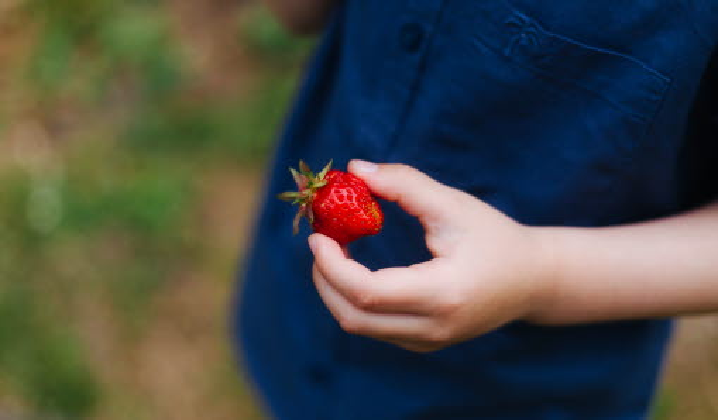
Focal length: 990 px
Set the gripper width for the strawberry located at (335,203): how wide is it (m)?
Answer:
To fit around the strawberry located at (335,203), the fingers should spread 0.025 metres.
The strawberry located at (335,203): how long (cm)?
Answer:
Measured along its longest side, the strawberry located at (335,203) is about 4.1 centimetres.
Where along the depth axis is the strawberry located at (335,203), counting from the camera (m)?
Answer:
In this image, the depth of the strawberry located at (335,203) is roughly 0.372 metres.
